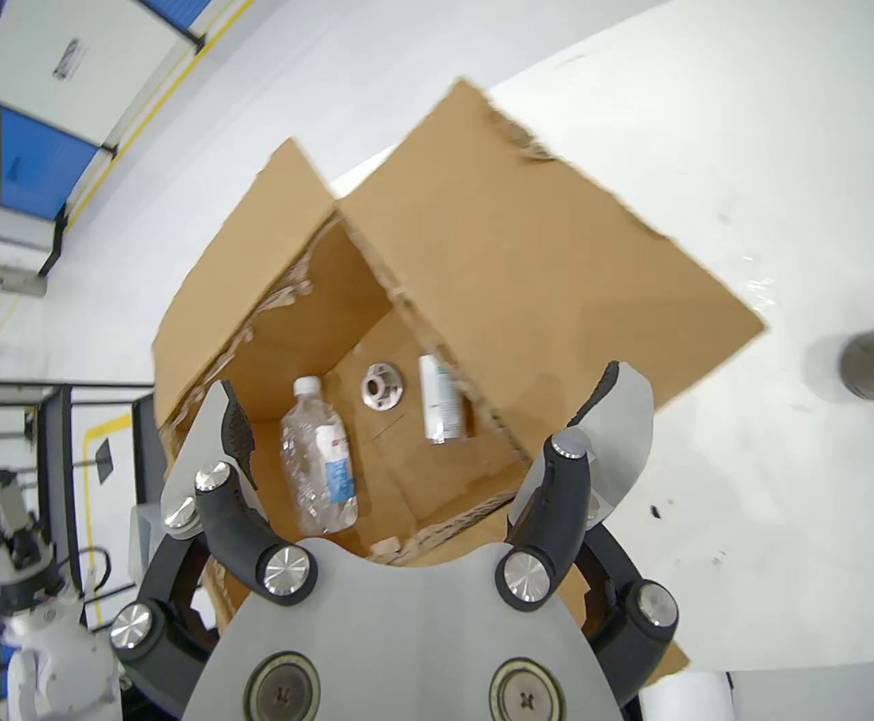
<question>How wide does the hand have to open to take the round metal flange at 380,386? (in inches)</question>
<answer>It measures about 1.9 inches.</answer>
